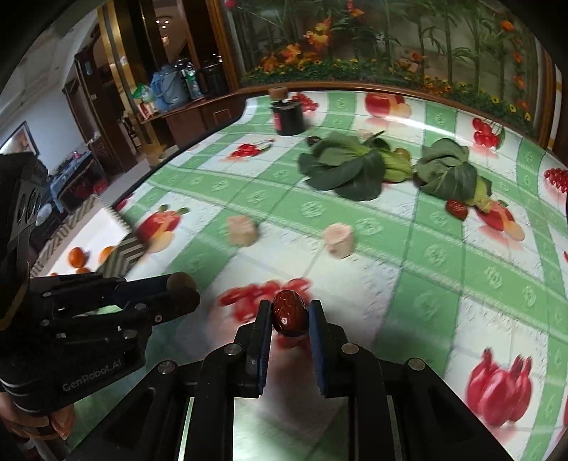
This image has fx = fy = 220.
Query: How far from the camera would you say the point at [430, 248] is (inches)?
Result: The camera is 6 inches from the point at [430, 248].
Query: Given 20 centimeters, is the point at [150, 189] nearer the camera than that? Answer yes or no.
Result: no
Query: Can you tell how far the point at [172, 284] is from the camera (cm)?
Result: It's roughly 13 centimeters from the lens.
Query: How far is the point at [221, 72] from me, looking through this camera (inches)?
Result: 37 inches from the camera.
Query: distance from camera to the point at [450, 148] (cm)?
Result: 19 centimeters, roughly.
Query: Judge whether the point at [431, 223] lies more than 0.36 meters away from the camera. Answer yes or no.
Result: no
